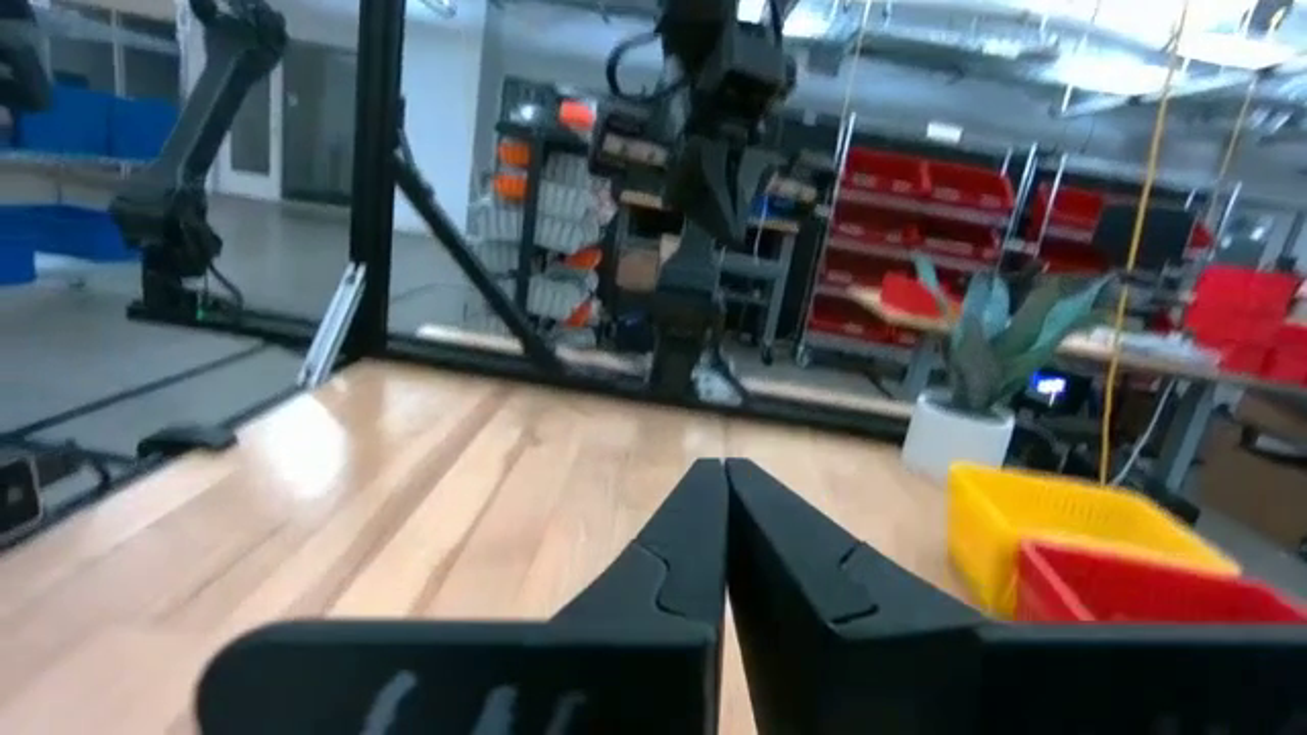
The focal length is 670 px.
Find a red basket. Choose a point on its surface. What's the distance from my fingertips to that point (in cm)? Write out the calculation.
Where the fingertips would meet: pixel (720, 486), depth ~ 10.9 cm
Red basket: pixel (1169, 593), depth ~ 40.3 cm
Ahead = object depth - fingertip depth = 40.3 - 10.9 = 29.4 cm
Right of the fingertips ~ 30.4 cm
Down from the fingertips ~ 11.6 cm
Total distance = sqrt(ahead**2 + right**2 + down**2) = sqrt(29.4**2 + 30.4**2 + 11.6**2) = 43.9 cm
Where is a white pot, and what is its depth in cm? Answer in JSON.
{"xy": [950, 437], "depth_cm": 66.3}
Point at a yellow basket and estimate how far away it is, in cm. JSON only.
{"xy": [1054, 507], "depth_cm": 51.6}
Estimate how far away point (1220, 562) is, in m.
0.417
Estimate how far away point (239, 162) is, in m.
4.729
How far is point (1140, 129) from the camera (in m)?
4.612
